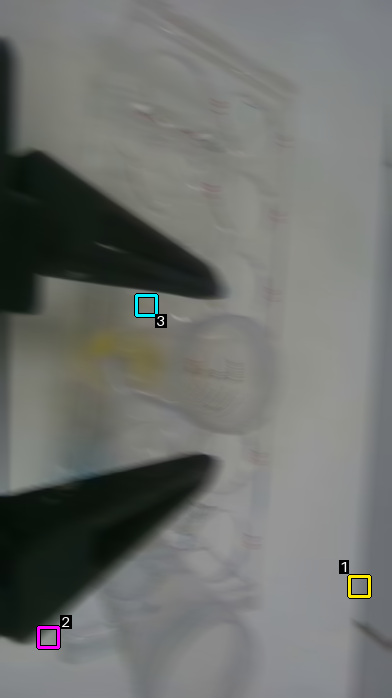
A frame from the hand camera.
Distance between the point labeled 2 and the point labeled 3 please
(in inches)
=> 7.1 inches.
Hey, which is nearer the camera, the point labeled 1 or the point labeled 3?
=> The point labeled 3.
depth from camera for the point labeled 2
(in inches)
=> 7.1 inches.
